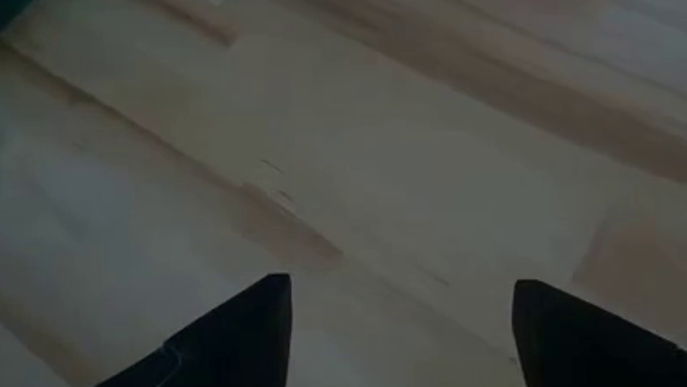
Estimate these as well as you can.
the point at (x=377, y=294) camera depth: 285 mm
measured distance the point at (x=377, y=294) to the point at (x=450, y=117): 105 mm
greater camera distance (the point at (x=460, y=365), the point at (x=26, y=361)): The point at (x=26, y=361)
the point at (x=373, y=136) z distance from camera: 316 mm
camera-to-point at (x=557, y=106) distance: 299 mm
line length the point at (x=290, y=37) to the point at (x=460, y=365): 217 mm
d(the point at (x=373, y=136), the point at (x=26, y=361)): 230 mm
the point at (x=450, y=117) camera distance: 310 mm
